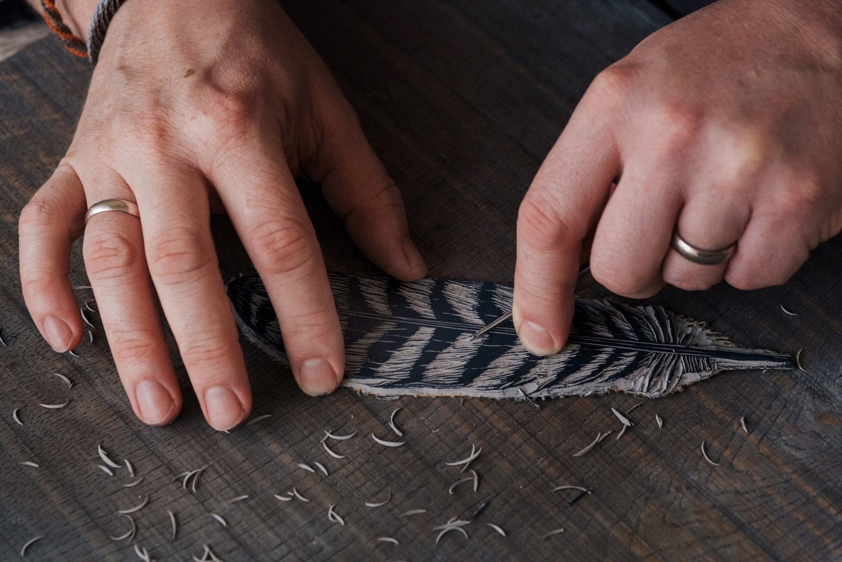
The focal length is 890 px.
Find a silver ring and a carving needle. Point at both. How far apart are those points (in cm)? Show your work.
Silver ring: pixel (701, 253), depth ≈ 26.3 cm
Carving needle: pixel (509, 313), depth ≈ 30.4 cm
Offset across the image ≈ 5.6 cm
Depth offset = 30.4 - 26.3 = 4.1 cm
Total distance = sqrt(offset across the image^2 + depth offset^2) = sqrt(5.6^2 + 4.1^2) = 6.9 cm
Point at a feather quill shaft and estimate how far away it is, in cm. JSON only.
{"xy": [496, 357], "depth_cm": 29.8}
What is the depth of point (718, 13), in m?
0.27
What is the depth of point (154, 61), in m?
0.31
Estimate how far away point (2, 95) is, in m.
0.36
